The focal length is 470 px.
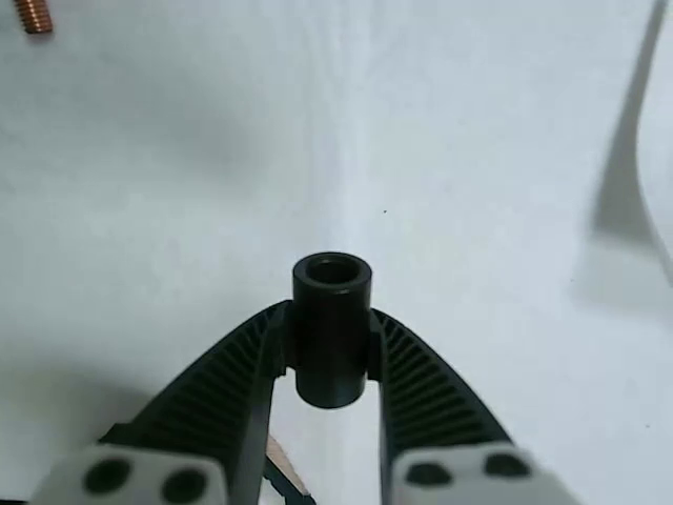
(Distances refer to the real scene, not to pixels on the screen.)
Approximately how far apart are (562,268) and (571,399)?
7.0 centimetres

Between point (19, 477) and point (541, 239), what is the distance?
0.938ft

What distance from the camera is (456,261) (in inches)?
8.01

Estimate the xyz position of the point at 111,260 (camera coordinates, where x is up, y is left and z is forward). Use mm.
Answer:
(-3, 99, 201)

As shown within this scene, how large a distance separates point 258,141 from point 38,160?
0.284 ft

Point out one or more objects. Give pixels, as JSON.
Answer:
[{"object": "black sleeve", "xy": [333, 278]}]

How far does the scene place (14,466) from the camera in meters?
0.24

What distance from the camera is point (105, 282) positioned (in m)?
0.20

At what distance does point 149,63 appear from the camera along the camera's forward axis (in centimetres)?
17.3

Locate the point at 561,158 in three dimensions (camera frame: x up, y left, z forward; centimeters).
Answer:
(3.7, -8.5, 18.8)

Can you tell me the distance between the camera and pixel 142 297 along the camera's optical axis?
0.682ft

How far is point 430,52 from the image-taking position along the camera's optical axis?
0.568 feet

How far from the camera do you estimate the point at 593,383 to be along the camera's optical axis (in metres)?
0.23

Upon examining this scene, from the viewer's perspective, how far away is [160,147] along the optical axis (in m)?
0.18

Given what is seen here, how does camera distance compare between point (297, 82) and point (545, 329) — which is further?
point (545, 329)

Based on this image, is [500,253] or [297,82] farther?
[500,253]

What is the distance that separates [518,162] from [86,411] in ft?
0.75

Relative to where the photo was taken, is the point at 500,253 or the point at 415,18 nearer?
the point at 415,18
